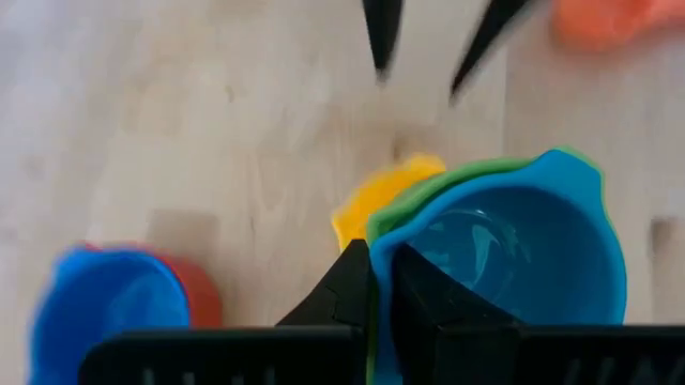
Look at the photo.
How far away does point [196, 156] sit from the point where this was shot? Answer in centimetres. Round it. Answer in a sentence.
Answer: By my estimate, point [196, 156] is 25 centimetres from the camera.
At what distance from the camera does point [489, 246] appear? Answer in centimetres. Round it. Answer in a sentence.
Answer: The depth at point [489, 246] is 12 centimetres.
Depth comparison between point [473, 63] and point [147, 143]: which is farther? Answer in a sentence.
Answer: Out of point [473, 63] and point [147, 143], the one further from the camera is point [147, 143].
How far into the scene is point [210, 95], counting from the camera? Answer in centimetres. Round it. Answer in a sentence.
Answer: Point [210, 95] is at a depth of 26 centimetres.
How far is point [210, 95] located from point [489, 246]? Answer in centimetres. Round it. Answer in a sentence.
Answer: The estimated distance from point [489, 246] to point [210, 95] is 22 centimetres.
